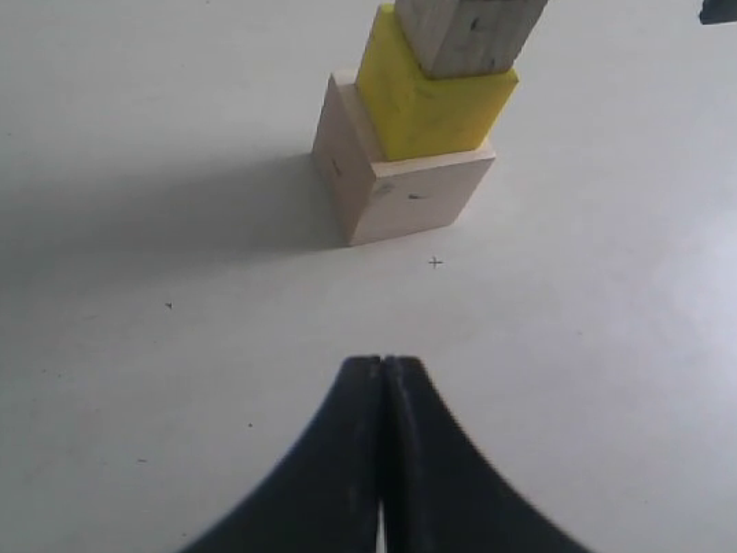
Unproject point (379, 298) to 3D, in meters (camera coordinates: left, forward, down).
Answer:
(-0.007, 0.423, 0.014)

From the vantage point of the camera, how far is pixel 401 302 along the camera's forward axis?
16.72 inches

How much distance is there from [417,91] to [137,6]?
0.907 feet

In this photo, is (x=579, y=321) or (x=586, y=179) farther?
(x=586, y=179)

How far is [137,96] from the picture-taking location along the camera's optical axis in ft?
1.492

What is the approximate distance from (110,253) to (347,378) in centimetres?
32.7

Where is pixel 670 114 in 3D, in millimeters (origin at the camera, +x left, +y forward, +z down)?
(-257, 566, -138)

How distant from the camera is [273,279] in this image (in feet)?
1.354

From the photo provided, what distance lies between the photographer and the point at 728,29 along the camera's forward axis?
2.117 feet

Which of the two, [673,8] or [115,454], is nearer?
[115,454]

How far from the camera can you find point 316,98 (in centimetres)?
48.8

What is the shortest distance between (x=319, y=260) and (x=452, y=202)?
0.304 ft

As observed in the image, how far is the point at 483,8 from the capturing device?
11.69 inches

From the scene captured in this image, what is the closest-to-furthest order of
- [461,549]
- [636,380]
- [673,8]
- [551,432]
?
[461,549], [551,432], [636,380], [673,8]

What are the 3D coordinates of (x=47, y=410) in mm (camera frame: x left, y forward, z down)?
(161, 352, 67)

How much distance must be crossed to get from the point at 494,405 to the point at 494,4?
0.746 ft

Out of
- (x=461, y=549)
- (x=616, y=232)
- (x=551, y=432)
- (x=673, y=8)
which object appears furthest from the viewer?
(x=673, y=8)

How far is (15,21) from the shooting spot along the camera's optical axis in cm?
46.2

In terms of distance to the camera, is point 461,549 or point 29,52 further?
point 29,52

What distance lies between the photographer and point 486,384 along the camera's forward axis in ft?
1.349

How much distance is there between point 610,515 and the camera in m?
0.391

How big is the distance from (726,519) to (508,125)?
0.300 m

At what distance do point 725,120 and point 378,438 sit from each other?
59.5 centimetres
